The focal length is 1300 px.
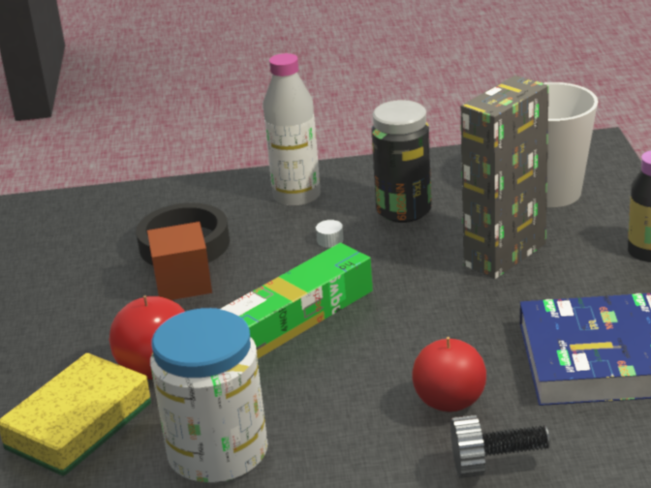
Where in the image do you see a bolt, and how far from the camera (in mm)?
(489,443), 1029 mm

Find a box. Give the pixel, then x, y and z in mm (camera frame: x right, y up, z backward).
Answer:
(504, 174), at (170, 66, -1231)

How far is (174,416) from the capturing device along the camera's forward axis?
1024mm

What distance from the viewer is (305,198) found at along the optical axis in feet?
4.707

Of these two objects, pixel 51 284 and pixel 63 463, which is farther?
pixel 51 284

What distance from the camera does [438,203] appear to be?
1.416 m

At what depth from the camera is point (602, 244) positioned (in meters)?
1.322

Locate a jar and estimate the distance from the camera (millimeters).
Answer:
(208, 394), 1003 millimeters

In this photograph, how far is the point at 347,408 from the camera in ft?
3.697

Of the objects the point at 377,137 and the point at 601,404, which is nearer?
the point at 601,404

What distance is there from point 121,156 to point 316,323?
68.83 inches

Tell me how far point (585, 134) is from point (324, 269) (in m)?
0.322

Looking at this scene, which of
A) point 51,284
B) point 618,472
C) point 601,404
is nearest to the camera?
point 618,472

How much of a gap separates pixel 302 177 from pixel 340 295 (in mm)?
215

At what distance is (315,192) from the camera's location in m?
1.441

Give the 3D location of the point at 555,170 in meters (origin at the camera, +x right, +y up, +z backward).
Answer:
(0.242, 0.077, -1.362)

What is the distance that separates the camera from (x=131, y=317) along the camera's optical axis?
1.151 m

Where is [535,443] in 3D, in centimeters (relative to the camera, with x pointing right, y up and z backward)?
(16.7, -15.9, -103.2)

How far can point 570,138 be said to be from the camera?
1339 mm

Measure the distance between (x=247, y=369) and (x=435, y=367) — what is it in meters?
0.167
